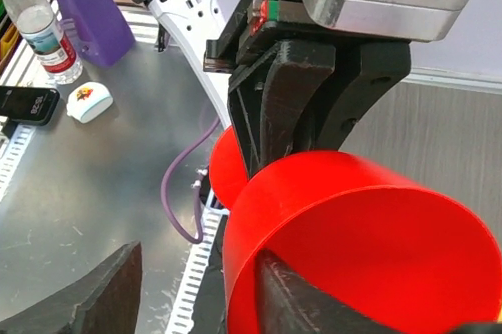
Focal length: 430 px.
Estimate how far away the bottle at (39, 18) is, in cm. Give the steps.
Actual size ≈ 6.3 cm
Edges: (19, 31), (52, 10)
Apparent size = √((52 - 19)² + (31 - 10)²) = 39 px
Depth = focal length · actual size / apparent size = 430 · 6.3 / 39 = 69.5 cm
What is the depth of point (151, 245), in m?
0.63
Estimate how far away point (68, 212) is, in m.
0.68
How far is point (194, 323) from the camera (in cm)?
57.6
